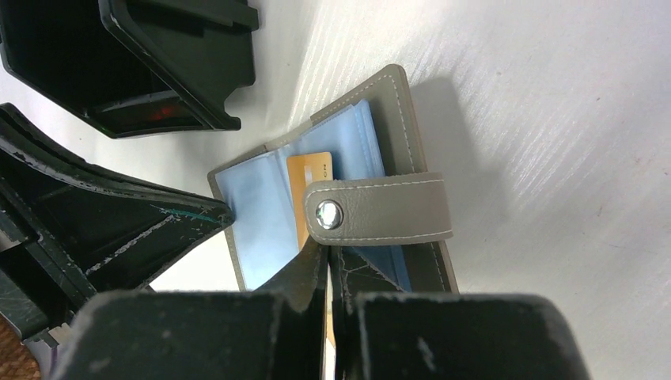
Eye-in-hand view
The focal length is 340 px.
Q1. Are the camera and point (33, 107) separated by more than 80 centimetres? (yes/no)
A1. no

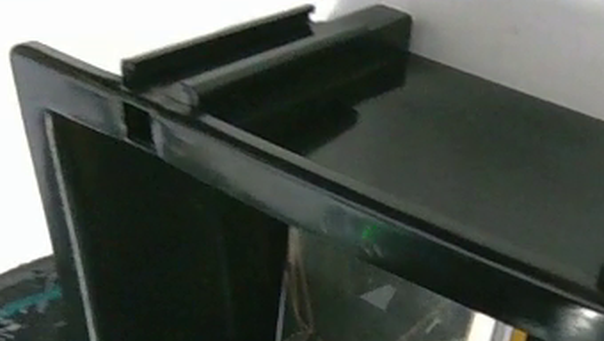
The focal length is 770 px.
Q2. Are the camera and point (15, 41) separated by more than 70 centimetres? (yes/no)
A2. no

